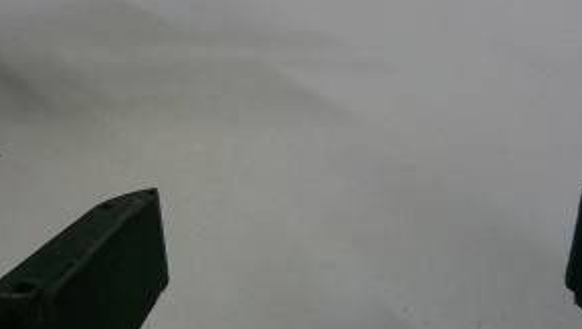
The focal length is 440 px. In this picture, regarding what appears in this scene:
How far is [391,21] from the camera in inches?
10.94

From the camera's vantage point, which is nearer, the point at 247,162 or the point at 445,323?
the point at 445,323

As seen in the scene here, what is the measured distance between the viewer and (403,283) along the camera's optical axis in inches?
5.85

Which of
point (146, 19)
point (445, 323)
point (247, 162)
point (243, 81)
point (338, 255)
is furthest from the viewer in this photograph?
point (146, 19)

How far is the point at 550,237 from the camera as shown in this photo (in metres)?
0.158

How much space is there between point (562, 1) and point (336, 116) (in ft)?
0.670

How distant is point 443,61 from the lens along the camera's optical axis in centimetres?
24.4

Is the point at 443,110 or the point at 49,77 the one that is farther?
the point at 49,77

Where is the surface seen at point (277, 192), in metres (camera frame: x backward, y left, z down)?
(-0.181, 0.005, 0.012)

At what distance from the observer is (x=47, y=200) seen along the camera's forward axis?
0.185m

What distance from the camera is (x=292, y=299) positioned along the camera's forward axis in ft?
0.482

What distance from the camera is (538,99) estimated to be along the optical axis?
0.216 m

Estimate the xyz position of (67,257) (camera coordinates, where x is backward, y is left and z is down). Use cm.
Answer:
(-6.7, 3.3, 1.4)

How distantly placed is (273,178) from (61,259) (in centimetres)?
12.4

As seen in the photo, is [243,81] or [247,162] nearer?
[247,162]

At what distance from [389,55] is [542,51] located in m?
0.091

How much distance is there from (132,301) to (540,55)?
0.256m

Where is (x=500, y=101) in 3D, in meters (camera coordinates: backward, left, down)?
(-0.216, -0.107, -0.032)

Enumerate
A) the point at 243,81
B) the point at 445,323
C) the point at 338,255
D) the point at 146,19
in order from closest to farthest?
the point at 445,323 → the point at 338,255 → the point at 243,81 → the point at 146,19

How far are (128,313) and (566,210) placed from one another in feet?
0.540

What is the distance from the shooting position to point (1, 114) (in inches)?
8.91

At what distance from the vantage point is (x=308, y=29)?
0.900 ft

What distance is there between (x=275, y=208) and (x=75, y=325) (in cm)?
11.4
